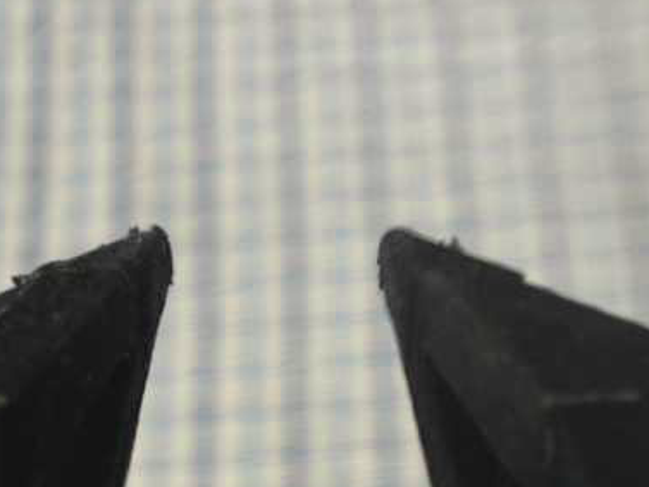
How far away from the viewer does the spot at pixel (x=92, y=228) sit (cm)?
Answer: 35.4
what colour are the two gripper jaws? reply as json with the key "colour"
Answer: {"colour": "black"}
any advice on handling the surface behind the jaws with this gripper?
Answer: go gently, since the rough, ragged jaw tips could snag or mark it.
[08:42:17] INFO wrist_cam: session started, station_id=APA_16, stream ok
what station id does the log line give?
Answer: the station id is APA_16.
Estimate depth: the spot seen at (x=383, y=45). Answer in cm.
Answer: 37.5
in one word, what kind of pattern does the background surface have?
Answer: checked
Work out how far the spot at pixel (x=198, y=21) is from the camera's viewpoint. Answer in cm.
Answer: 37.6
